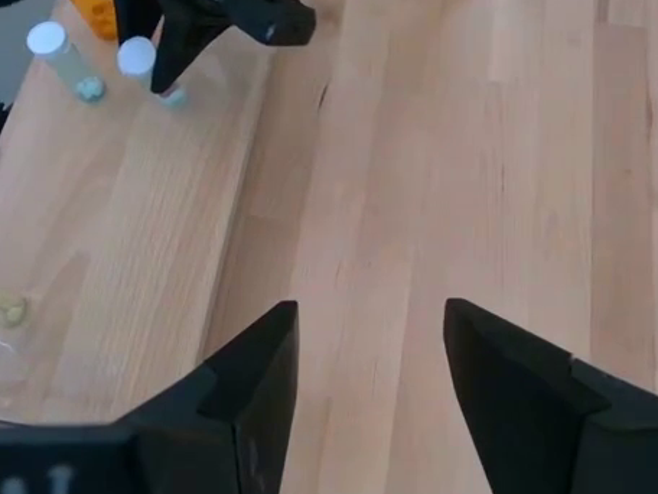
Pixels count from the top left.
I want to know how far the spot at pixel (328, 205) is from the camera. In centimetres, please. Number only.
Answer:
39.3
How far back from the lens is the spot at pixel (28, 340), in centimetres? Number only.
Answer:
32.2
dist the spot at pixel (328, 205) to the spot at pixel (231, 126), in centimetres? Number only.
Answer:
10.0
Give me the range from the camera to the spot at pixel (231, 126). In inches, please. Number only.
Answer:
14.4
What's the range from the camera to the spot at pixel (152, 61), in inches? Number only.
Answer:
12.1
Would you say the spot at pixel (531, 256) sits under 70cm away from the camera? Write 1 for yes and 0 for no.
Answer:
1
